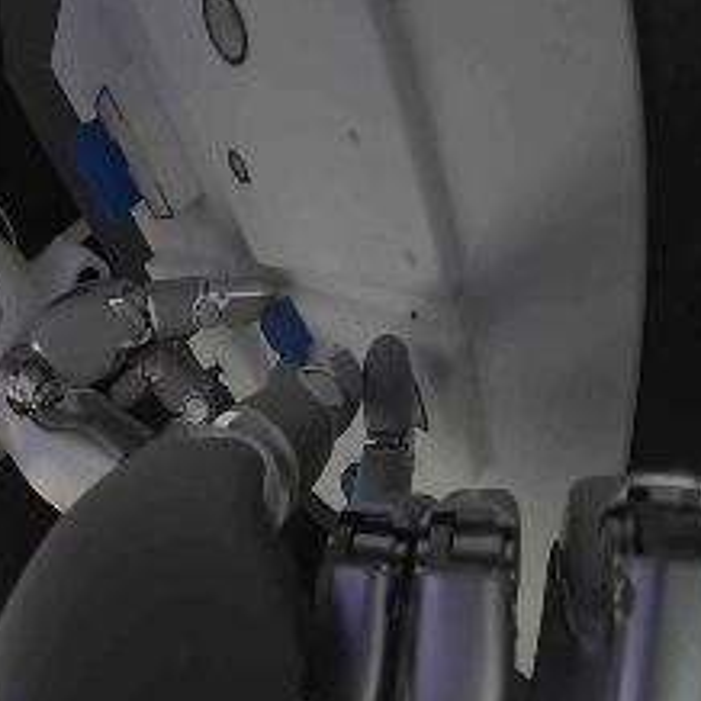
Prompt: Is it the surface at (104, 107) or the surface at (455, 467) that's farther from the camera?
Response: the surface at (104, 107)

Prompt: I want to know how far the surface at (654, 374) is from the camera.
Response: about 10.0 cm

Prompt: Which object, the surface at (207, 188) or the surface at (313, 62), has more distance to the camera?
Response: the surface at (207, 188)

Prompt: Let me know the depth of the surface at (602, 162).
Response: about 8.3 cm

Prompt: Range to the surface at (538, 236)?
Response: about 10.3 cm

